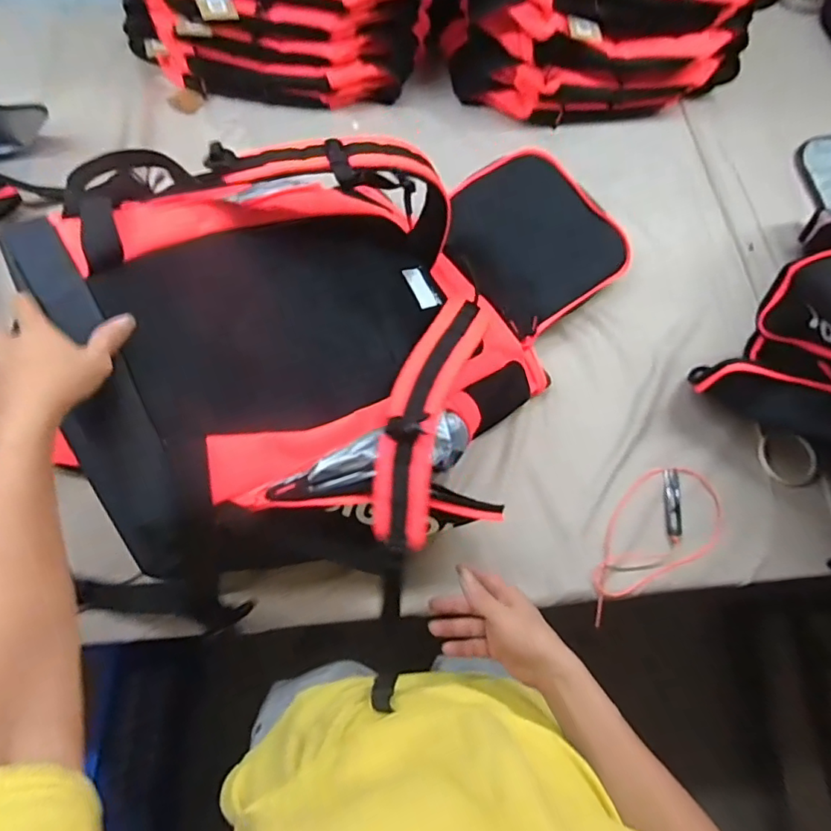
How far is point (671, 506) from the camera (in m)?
0.777
